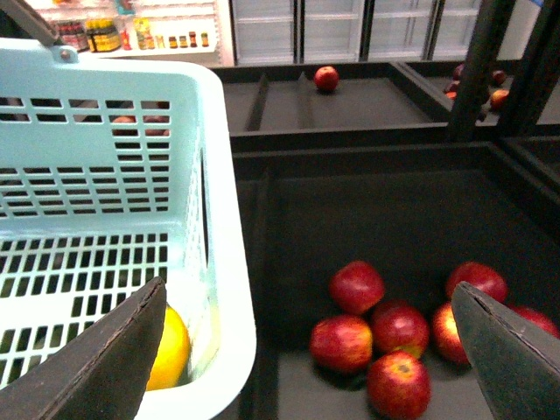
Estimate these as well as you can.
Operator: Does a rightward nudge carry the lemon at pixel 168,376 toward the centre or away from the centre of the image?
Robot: Toward the centre.
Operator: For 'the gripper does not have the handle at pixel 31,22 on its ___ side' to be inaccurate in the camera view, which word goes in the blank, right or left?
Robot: Left.
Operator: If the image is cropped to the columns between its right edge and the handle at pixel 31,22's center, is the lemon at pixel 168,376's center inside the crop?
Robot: Yes.
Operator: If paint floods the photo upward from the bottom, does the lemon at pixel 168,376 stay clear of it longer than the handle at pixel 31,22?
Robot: No.
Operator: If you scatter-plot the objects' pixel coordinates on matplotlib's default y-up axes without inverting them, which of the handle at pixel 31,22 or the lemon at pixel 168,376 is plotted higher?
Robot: The lemon.
